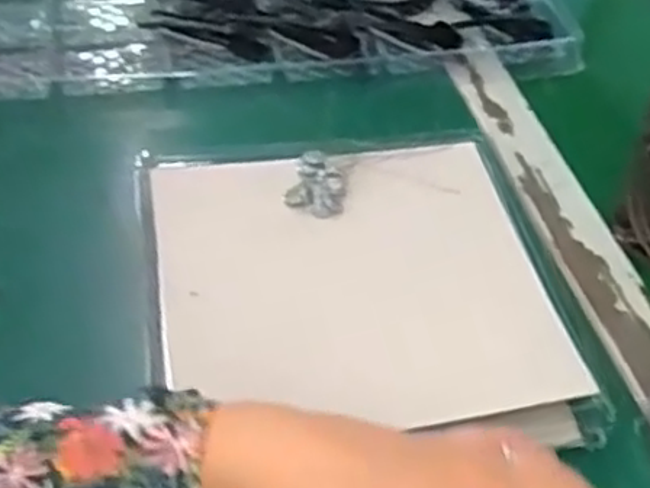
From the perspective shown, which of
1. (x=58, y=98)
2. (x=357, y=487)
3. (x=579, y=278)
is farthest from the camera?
(x=58, y=98)

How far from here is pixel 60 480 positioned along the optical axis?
1.046ft

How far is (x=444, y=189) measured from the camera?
0.522 metres

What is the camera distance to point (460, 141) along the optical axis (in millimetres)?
561

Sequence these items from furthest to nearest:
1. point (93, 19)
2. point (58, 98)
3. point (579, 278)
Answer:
point (93, 19) → point (58, 98) → point (579, 278)

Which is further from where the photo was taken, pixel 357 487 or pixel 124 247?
pixel 124 247

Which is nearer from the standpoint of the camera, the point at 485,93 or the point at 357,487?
the point at 357,487

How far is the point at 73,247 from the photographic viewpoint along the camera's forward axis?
55.9 centimetres

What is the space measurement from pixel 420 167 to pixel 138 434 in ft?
0.865

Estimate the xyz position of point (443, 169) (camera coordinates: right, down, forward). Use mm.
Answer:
(68, -43, 534)

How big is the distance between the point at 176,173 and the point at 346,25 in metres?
0.206

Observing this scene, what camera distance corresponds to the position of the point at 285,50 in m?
0.645

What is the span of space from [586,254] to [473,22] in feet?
0.708

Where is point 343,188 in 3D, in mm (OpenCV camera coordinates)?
(10, -31, 525)

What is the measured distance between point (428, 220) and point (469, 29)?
0.215 metres

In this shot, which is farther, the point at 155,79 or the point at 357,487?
the point at 155,79

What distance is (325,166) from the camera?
0.533 metres

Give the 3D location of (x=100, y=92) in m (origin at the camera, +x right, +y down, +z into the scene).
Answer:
(-0.141, -0.096, 0.607)

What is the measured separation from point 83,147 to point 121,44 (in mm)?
94

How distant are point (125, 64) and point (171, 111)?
2.04 inches

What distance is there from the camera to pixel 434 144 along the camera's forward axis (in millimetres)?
557

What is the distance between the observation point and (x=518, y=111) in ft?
2.040

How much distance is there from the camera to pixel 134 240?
0.569m
